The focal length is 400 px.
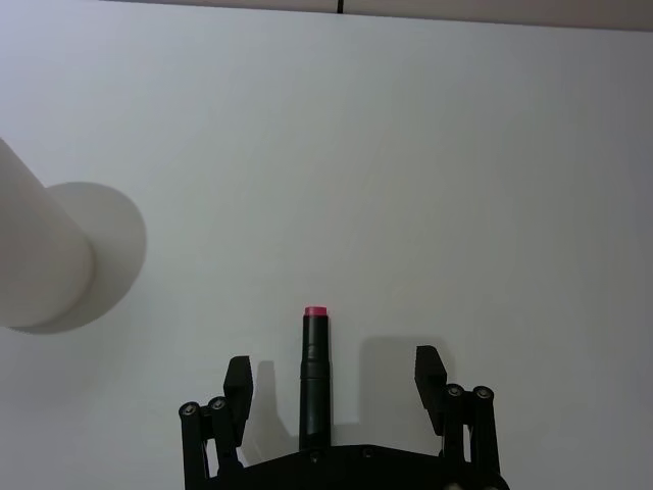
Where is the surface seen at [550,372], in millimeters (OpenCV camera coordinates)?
(123, 69, 217)

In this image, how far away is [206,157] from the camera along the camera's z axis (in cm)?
25.1

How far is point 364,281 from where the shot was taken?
0.23 meters

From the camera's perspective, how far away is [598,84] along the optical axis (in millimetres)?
291

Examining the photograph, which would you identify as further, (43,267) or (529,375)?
(529,375)

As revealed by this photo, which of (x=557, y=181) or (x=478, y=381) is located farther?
(x=557, y=181)

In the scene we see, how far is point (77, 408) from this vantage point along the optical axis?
7.65 inches

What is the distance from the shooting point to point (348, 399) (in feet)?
0.67

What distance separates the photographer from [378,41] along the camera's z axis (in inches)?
11.62

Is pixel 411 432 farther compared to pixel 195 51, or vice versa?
pixel 195 51

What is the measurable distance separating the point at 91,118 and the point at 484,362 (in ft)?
0.93

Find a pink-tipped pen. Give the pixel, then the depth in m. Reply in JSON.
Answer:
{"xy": [313, 356], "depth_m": 0.204}

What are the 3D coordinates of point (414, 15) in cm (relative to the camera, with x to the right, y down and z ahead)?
(6.8, -17.2, 30.0)

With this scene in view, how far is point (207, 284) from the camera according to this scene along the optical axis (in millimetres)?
221

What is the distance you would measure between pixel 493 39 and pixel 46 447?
0.38 metres

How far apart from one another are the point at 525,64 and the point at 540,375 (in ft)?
0.72

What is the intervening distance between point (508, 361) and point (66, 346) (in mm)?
233

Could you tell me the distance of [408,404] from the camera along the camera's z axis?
0.21m
